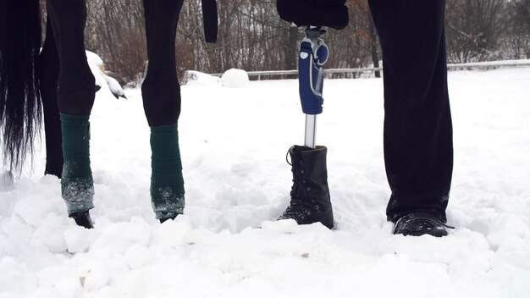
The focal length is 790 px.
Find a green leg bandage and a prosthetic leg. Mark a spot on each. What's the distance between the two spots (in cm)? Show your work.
Green leg bandage: at (76, 163), depth ~ 208.5 cm
Prosthetic leg: at (311, 154), depth ~ 220.6 cm
Offset in the image plane ~ 62.3 cm
Depth offset = 220.6 - 208.5 = 12.1 cm
Distance = sqrt(offset in the image plane**2 + depth offset**2) = sqrt(62.3**2 + 12.1**2) = 63.5 cm
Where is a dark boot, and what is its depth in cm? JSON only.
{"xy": [309, 187], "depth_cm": 221.7}
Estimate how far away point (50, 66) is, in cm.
250.2
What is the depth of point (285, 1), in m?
2.20
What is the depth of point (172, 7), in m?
2.06
